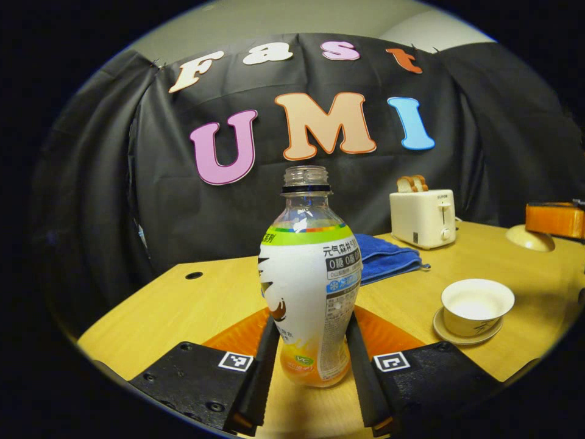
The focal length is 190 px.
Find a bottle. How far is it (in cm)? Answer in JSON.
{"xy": [310, 266], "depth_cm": 8.4}
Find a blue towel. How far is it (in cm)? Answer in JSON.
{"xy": [389, 260], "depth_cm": 38.6}
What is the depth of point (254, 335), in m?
0.091
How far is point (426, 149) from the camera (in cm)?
66.4
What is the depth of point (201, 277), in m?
0.467
